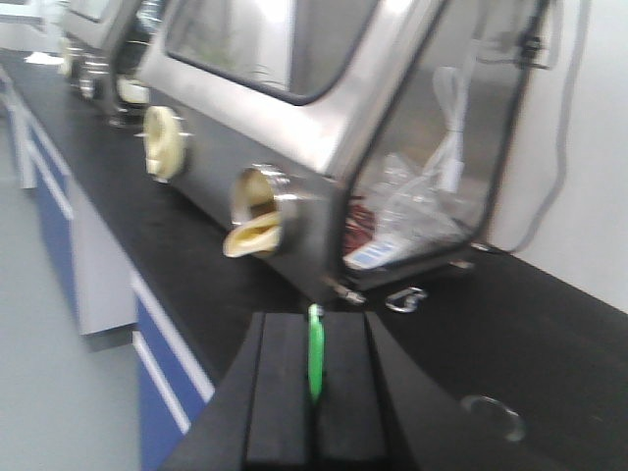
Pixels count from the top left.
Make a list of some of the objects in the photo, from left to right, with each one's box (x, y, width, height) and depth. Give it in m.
1. blue and white cabinet: [13, 101, 122, 233]; 1.590 m
2. blue and white cabinet: [131, 273, 83, 198]; 0.834 m
3. metal glove box: [139, 0, 408, 301]; 0.642 m
4. beige rubber glove: [144, 106, 40, 74]; 1.001 m
5. beige rubber glove: [223, 211, 58, 47]; 0.800 m
6. clear plastic bag: [344, 154, 121, 116]; 0.902 m

